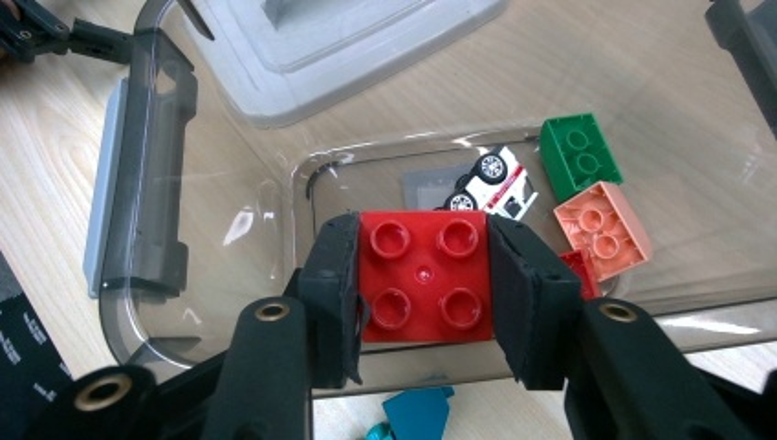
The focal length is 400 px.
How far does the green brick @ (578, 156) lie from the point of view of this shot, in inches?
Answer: Maybe 9.1 inches.
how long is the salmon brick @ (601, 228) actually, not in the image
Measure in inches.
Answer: Probably 1.9 inches.
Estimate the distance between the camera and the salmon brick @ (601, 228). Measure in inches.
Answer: The camera is 8.5 inches from the salmon brick @ (601, 228).
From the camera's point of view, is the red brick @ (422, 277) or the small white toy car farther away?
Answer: The small white toy car.
